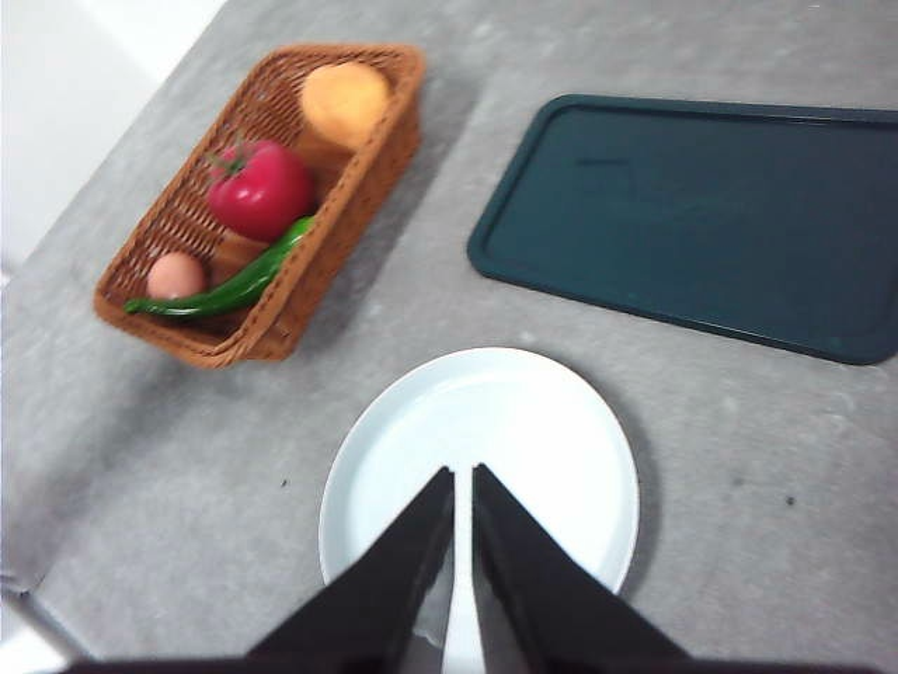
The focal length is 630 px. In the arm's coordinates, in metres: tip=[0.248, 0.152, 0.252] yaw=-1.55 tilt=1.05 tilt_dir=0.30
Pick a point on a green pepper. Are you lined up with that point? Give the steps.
Green pepper: at (232, 287)
Spot straight below the gripper: (671, 658)
Gap right in the image ≈ -0.258 m
Gap up in the image ≈ 0.250 m
Image right, in the arm's axes = (cos(yaw), sin(yaw)) = (cos(-1.55), sin(-1.55)) = (0.021, -1.000)
Image up, in the arm's axes = (-sin(yaw), cos(yaw)) = (1.000, 0.021)
Move = gap right * image right + gap up * image up = -0.258 * (0.021, -1.000) + 0.250 * (1.000, 0.021) = (0.245, 0.263) m
New position = tip + move = (0.248, 0.152) + (0.245, 0.263) = (0.493, 0.415) m
Distance to move = sqrt(0.245^2 + 0.263^2) = 0.359 m
Lined up (within 0.02 m)? 0.359 >= 0.02, so no
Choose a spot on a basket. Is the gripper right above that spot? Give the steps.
Basket: at (365, 148)
Spot straight below the gripper: (671, 658)
Gap right in the image ≈ -0.137 m
Gap up in the image ≈ 0.322 m
Image right, in the arm's axes = (cos(yaw), sin(yaw)) = (cos(-1.55), sin(-1.55)) = (0.021, -1.000)
Image up, in the arm's axes = (-sin(yaw), cos(yaw)) = (1.000, 0.021)
Move = gap right * image right + gap up * image up = -0.137 * (0.021, -1.000) + 0.322 * (1.000, 0.021) = (0.319, 0.144) m
New position = tip + move = (0.248, 0.152) + (0.319, 0.144) = (0.567, 0.296) m
Distance to move = sqrt(0.319^2 + 0.144^2) = 0.350 m
Lined up (within 0.02 m)? 0.350 >= 0.02, so no
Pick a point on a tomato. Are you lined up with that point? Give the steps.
Tomato: at (261, 190)
Spot straight below the gripper: (671, 658)
Gap right in the image ≈ -0.226 m
Gap up in the image ≈ 0.317 m
Image right, in the arm's axes = (cos(yaw), sin(yaw)) = (cos(-1.55), sin(-1.55)) = (0.021, -1.000)
Image up, in the arm's axes = (-sin(yaw), cos(yaw)) = (1.000, 0.021)
Move = gap right * image right + gap up * image up = -0.226 * (0.021, -1.000) + 0.317 * (1.000, 0.021) = (0.312, 0.233) m
New position = tip + move = (0.248, 0.152) + (0.312, 0.233) = (0.560, 0.385) m
Distance to move = sqrt(0.312^2 + 0.233^2) = 0.389 m
Lined up (within 0.02 m)? 0.389 >= 0.02, so no
